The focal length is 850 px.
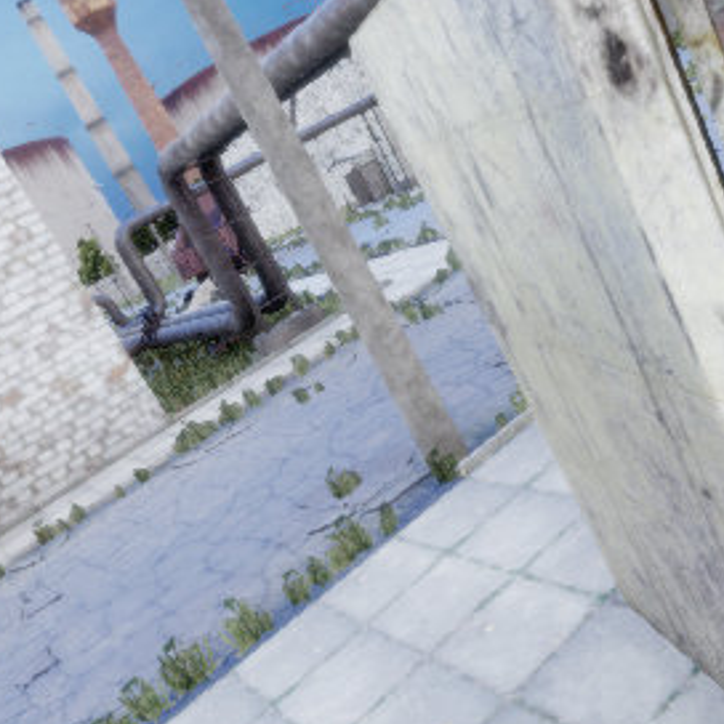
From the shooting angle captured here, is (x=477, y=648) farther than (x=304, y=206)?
No

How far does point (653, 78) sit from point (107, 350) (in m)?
18.5

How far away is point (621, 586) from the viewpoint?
533cm

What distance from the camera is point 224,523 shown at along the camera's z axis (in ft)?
37.6

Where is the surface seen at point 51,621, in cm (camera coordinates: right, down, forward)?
(-405, 345, 1136)

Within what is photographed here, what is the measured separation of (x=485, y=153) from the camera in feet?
11.6

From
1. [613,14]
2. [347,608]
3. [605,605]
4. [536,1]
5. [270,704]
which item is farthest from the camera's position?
[347,608]

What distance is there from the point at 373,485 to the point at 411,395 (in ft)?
4.69

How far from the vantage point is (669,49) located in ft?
6.64

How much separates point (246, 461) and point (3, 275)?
8253mm

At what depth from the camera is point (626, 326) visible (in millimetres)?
3100

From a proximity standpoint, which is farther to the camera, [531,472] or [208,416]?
[208,416]

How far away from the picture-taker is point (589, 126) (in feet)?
8.48

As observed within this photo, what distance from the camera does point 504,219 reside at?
376 cm

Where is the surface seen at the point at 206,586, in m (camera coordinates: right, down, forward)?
(-1.75, 2.59, 9.74)

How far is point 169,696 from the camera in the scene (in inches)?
307

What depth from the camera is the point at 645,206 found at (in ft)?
8.25

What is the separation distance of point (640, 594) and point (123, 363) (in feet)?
53.5

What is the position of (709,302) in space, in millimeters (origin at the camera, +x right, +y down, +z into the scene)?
(1023, -170, 2446)

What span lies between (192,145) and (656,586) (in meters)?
15.4

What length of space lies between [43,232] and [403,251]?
11005mm

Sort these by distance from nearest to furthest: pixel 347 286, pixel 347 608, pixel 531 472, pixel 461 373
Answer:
pixel 347 608 → pixel 531 472 → pixel 347 286 → pixel 461 373
